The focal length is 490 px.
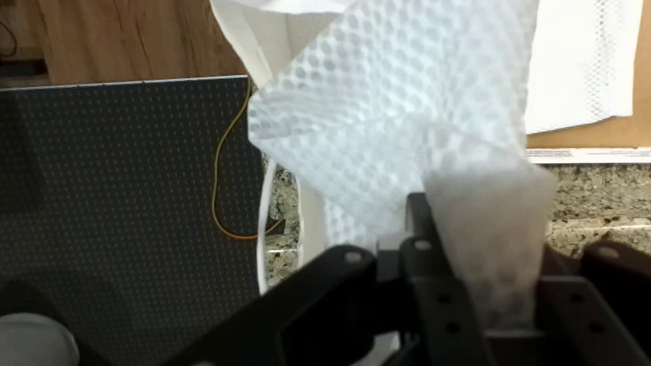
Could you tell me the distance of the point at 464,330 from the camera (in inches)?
3.41

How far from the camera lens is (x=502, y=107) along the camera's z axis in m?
0.142

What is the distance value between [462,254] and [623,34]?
54.1 centimetres

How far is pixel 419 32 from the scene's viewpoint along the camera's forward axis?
156 mm

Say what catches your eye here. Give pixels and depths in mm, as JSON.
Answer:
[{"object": "held cloth", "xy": [416, 73], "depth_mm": 160}]

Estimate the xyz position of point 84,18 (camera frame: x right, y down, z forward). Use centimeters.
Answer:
(-66.2, -45.4, 139.2)

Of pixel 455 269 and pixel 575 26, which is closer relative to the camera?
pixel 455 269

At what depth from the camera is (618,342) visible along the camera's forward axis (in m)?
0.080

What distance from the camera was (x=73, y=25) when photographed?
1.399 m

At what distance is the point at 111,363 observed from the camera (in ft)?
6.232

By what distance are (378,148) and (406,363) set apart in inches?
3.64

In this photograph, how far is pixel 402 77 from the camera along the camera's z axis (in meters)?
0.163

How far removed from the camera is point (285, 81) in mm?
181

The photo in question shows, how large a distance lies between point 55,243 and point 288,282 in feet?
5.942

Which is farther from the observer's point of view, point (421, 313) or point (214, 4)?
point (214, 4)

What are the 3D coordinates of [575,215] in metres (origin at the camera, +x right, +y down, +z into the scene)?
(0.307, 0.040, 0.579)

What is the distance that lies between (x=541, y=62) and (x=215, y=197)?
121.8 cm

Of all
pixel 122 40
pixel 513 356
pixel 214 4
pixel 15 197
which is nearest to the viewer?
pixel 513 356
